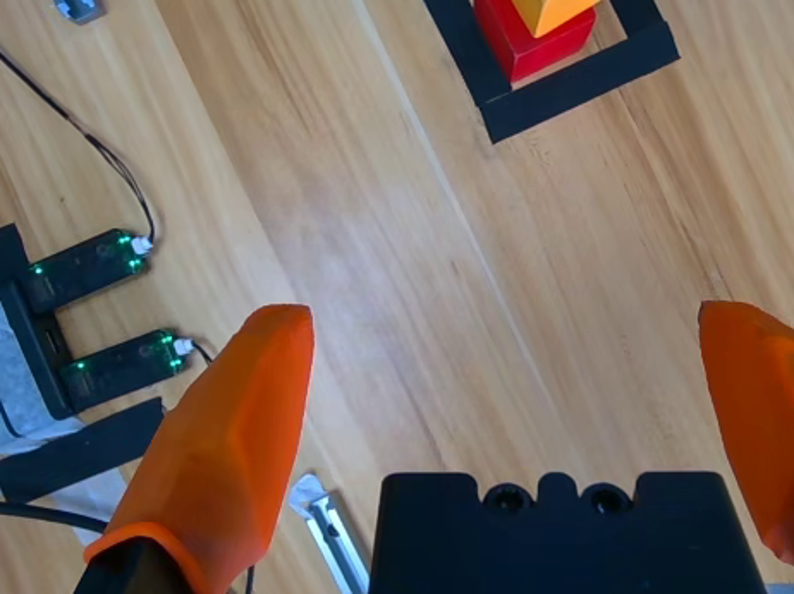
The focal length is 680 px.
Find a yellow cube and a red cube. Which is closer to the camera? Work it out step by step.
Yellow cube: at (547, 0), depth ≈ 25.3 cm
Red cube: at (521, 52), depth ≈ 29.9 cm
Compare the depths: 25.3 < 29.9
Answer: yellow cube
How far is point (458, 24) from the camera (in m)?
0.33
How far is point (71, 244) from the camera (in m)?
0.33
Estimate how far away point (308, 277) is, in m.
0.33
